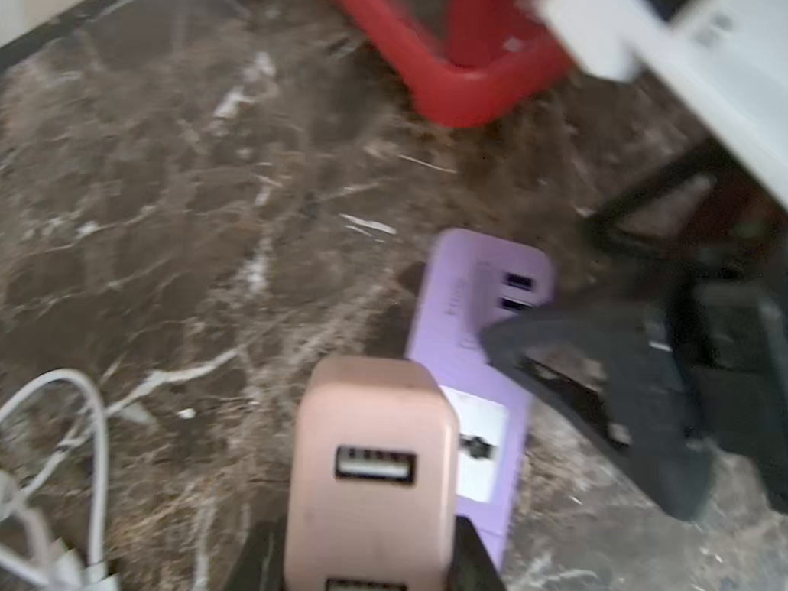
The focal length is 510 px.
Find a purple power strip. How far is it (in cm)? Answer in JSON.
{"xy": [491, 277], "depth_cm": 20.9}
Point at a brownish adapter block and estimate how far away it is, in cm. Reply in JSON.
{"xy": [374, 478], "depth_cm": 8.1}
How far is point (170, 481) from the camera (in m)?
0.23
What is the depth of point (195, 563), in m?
0.22
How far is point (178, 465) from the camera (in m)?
0.23
